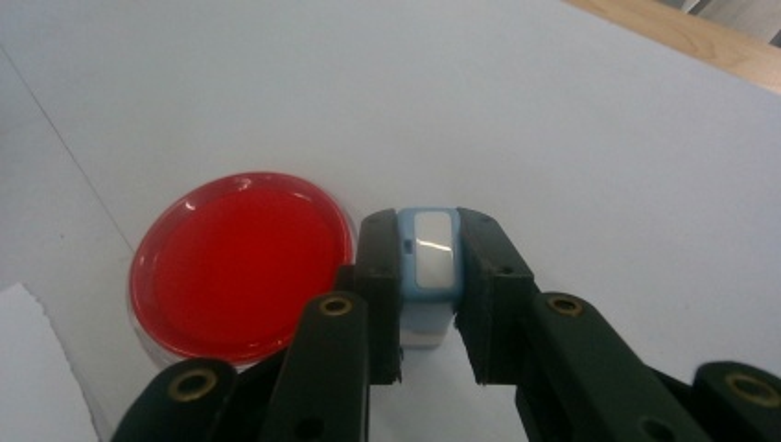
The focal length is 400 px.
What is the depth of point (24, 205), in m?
0.169
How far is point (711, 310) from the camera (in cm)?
14.6
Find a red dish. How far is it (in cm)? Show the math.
Position in the image: (245, 249)
Endpoints: (169, 350), (300, 179)
Size in the image = √((300 − 169)² + (350 − 179)²) = 215 px
Actual size ≈ 7.4 cm
Distance from the camera = focal length × actual size / size in the image = 400 × 7.4 / 215 = 13.8 cm
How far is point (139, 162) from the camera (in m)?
0.184
